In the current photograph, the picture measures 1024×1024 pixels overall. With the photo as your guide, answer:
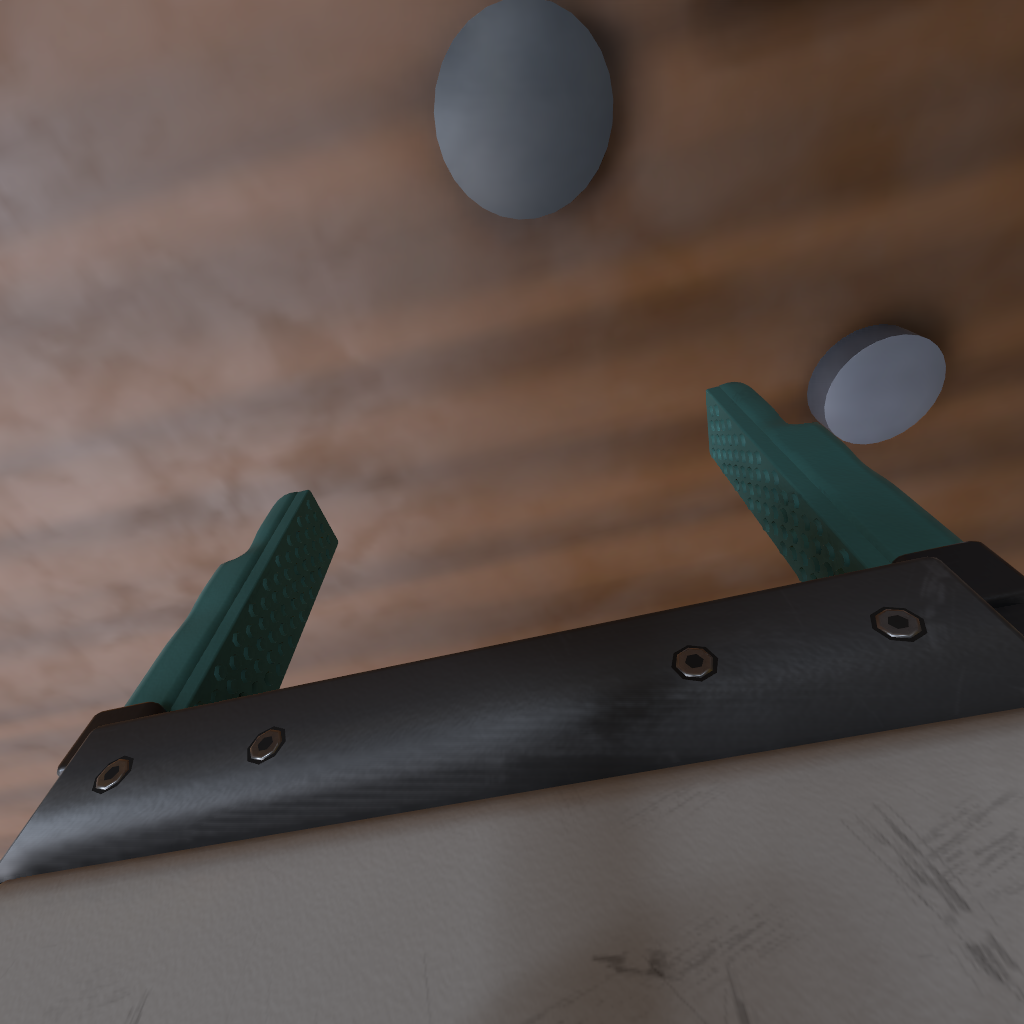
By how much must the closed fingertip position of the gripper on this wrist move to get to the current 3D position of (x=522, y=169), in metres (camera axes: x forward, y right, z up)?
(0.008, 0.004, 0.090)

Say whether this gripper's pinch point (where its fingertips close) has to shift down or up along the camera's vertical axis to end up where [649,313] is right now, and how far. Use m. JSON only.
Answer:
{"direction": "up", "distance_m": 0.063}

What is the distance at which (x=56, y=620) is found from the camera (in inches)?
11.06

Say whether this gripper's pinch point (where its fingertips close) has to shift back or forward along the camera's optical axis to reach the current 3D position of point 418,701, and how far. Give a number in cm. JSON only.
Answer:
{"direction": "back", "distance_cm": 8.9}

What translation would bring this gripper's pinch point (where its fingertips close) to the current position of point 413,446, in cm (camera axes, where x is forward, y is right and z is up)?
(7.8, -4.1, 1.6)

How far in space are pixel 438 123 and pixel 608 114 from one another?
0.049 metres

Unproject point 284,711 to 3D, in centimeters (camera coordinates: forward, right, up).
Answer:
(6.8, -2.9, -2.5)

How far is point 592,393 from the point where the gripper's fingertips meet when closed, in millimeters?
83

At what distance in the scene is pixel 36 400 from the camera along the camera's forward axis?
21.5cm

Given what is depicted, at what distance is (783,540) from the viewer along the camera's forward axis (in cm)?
11.0

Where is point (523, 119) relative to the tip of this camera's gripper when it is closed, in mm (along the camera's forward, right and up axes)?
(1, 4, 100)

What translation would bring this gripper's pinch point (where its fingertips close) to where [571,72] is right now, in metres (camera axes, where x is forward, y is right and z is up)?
(-0.004, 0.018, 0.109)

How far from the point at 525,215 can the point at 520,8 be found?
48mm

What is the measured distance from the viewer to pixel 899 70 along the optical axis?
16.4 cm

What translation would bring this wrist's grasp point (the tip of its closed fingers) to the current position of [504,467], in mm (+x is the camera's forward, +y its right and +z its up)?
(85, -2, 8)

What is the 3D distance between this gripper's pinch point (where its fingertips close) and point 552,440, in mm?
82

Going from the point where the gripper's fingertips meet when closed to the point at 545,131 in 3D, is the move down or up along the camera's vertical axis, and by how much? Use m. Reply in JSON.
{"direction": "up", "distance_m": 0.098}

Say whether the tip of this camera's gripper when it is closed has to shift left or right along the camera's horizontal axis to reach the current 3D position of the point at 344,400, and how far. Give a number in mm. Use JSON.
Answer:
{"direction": "left", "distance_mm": 66}

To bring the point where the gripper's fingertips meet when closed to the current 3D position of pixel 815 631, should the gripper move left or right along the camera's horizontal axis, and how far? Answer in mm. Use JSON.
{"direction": "right", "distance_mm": 33}

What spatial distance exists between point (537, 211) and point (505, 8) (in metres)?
0.048
